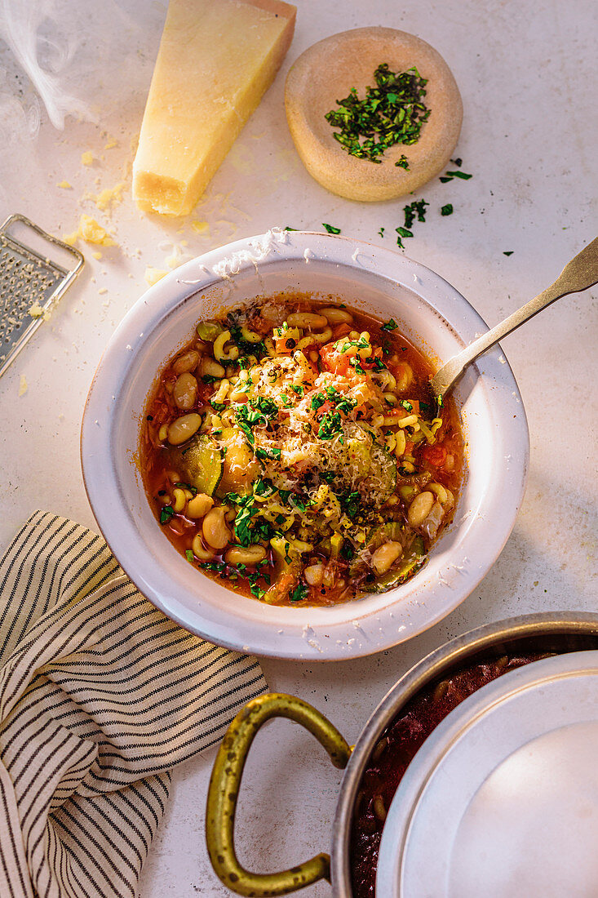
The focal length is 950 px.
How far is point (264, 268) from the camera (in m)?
0.458
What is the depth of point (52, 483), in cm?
50.9
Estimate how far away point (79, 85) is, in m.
0.544
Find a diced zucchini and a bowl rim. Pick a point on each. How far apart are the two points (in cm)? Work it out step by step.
Diced zucchini: at (197, 464), depth ≈ 46.2 cm
Bowl rim: at (296, 628), depth ≈ 42.9 cm
Offset across the image ≈ 8.8 cm
Depth offset = 46.2 - 42.9 = 3.3 cm
Total distance = sqrt(offset across the image^2 + depth offset^2) = sqrt(8.8^2 + 3.3^2) = 9.4 cm
